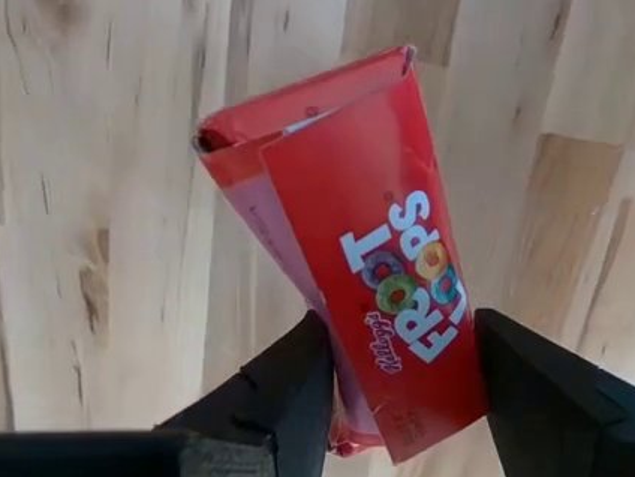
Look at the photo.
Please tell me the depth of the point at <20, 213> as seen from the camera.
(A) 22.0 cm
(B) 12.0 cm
(A)
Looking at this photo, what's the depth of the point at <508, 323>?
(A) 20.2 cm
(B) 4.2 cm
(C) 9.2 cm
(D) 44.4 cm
(C)
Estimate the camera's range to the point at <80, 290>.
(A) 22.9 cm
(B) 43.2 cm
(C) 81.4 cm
(A)
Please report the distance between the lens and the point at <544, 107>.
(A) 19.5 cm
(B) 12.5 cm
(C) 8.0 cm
(A)
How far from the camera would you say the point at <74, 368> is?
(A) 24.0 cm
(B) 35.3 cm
(A)
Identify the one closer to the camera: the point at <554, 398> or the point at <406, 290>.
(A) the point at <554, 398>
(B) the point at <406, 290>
(A)
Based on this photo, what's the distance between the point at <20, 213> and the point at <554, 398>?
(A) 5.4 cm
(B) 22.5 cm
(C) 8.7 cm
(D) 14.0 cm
(B)
